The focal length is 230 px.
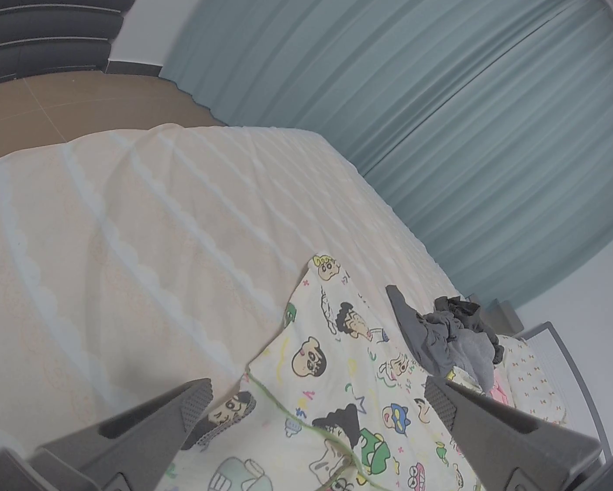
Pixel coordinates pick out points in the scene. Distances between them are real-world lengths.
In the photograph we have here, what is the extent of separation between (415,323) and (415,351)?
0.172 ft

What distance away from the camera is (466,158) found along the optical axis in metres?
1.12

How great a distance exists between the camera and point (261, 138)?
52.6cm

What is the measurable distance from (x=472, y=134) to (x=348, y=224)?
45.71 inches

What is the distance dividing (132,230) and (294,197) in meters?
0.29

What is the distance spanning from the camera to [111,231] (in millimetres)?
160

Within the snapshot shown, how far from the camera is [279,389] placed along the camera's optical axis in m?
0.17

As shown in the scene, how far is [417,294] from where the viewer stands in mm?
558

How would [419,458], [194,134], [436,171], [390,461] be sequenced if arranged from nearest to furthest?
[390,461] < [419,458] < [194,134] < [436,171]

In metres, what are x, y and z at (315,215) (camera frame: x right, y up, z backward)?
(0.018, 0.058, -0.438)

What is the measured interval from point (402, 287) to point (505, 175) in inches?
49.87

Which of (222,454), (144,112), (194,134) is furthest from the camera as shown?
(144,112)

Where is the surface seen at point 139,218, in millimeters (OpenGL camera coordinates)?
(-158, 28, -188)

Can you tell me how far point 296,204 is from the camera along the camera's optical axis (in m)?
0.42

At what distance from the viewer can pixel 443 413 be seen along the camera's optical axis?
6.3 centimetres

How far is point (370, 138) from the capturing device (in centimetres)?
123.4

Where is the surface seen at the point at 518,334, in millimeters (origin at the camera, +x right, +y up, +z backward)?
(1561, -615, -1179)

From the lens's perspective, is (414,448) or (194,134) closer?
(414,448)

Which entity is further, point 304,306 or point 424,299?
point 424,299

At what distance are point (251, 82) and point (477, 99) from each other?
1.34m

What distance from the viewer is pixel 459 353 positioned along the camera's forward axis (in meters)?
0.40

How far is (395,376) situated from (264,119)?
1.54m

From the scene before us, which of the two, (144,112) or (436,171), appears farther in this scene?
(436,171)
